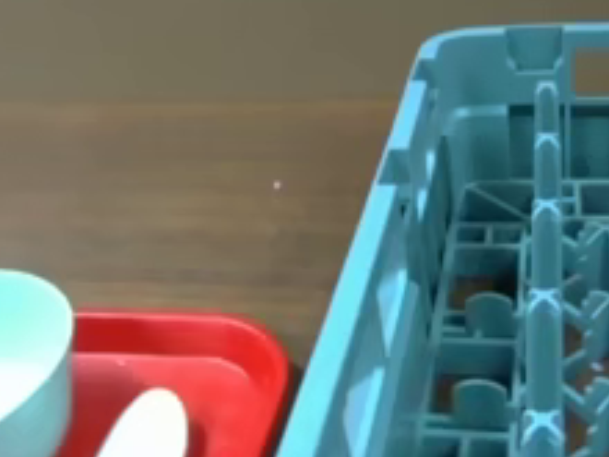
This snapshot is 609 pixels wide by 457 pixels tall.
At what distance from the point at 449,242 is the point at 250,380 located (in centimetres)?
11.6

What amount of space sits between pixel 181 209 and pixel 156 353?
0.140m

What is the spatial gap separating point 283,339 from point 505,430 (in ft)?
0.410

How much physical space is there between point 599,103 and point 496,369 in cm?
15.7

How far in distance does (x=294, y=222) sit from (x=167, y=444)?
0.183m

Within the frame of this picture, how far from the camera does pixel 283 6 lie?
2.069ft

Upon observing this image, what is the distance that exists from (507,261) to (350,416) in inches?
7.13

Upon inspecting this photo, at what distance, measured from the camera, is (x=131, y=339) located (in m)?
0.421

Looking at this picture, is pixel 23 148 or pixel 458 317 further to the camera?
pixel 23 148

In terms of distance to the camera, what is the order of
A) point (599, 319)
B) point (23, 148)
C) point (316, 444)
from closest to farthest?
point (316, 444) < point (599, 319) < point (23, 148)

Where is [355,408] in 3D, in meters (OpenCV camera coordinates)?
(0.016, 0.053, 0.274)

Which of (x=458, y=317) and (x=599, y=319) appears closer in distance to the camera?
(x=599, y=319)

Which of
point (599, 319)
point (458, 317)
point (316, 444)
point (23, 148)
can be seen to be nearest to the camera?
point (316, 444)

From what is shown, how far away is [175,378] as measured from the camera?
1.322 feet

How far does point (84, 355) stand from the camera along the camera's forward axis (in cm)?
42.5

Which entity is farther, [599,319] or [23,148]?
[23,148]

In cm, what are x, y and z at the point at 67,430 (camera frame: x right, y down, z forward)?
(-9.5, 8.1, 38.6)

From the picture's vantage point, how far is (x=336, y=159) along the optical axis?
0.571 metres

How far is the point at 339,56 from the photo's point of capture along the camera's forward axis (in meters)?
0.639

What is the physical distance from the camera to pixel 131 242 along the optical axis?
0.517m

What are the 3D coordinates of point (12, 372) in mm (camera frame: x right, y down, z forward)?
(-124, 61, 407)

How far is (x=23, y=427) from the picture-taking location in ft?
1.103

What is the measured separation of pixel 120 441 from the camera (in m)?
0.358
